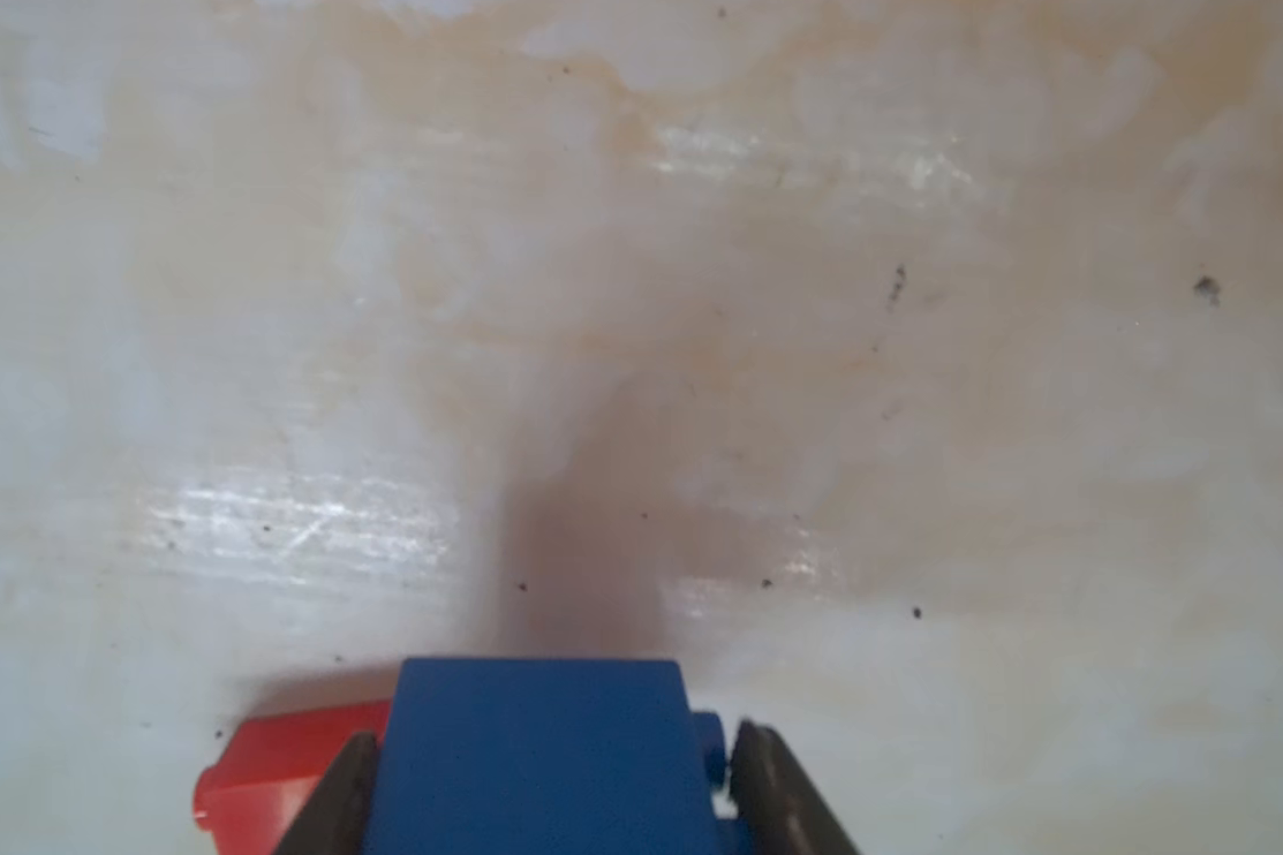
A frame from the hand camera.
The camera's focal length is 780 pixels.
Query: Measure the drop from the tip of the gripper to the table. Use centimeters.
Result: approx. 3.8 cm
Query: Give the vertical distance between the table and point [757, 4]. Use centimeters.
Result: approx. 0.0 cm
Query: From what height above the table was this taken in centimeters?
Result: approx. 11.9 cm
